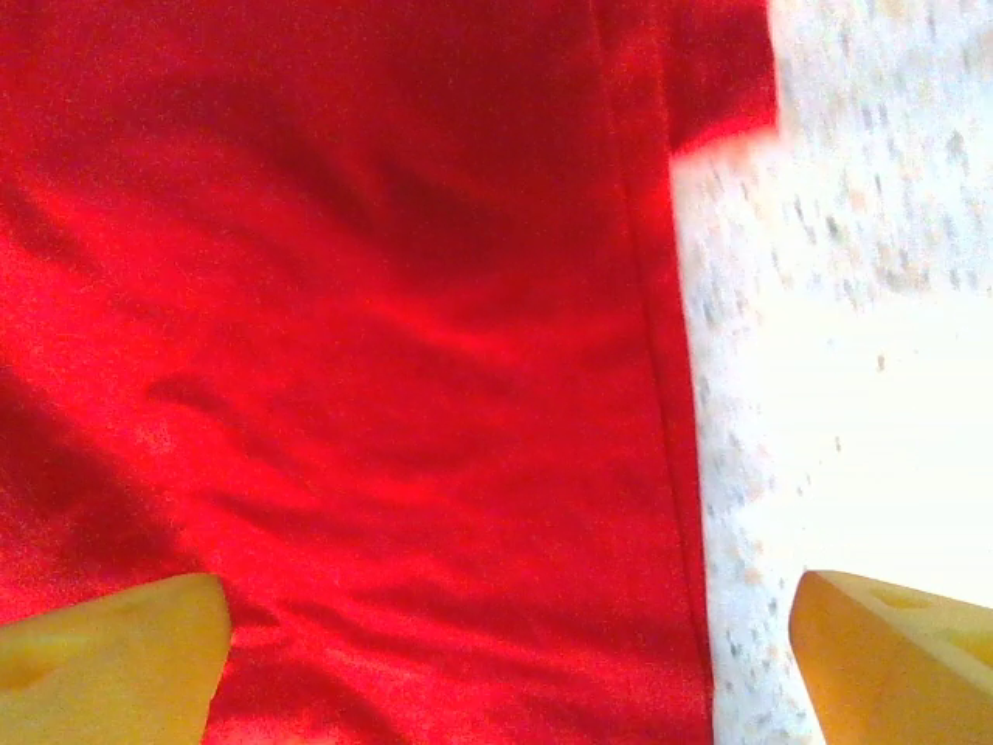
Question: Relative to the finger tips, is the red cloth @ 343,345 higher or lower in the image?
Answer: higher

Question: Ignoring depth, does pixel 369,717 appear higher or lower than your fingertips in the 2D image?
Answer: lower

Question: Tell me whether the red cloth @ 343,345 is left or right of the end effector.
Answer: left

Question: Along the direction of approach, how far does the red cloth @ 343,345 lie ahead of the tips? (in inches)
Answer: 2.9

